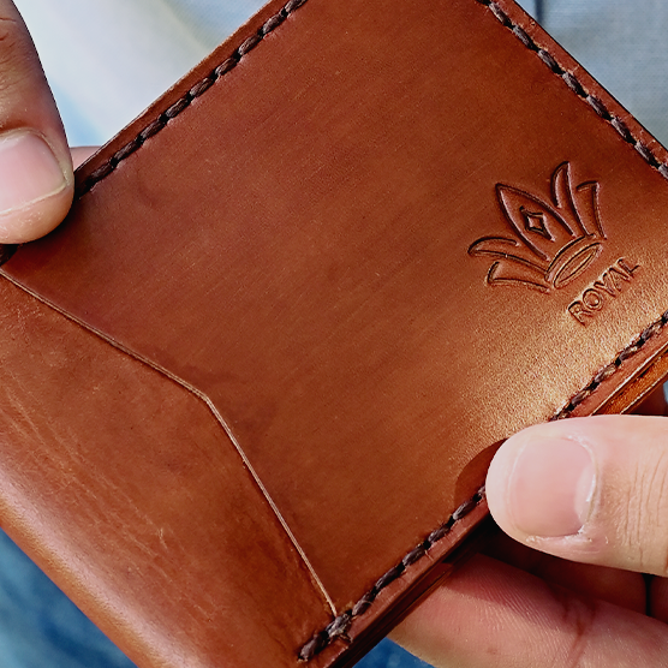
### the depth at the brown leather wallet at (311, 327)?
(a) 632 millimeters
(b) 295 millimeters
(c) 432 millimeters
b

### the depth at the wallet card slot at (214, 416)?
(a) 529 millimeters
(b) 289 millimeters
b

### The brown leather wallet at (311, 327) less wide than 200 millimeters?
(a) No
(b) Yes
b

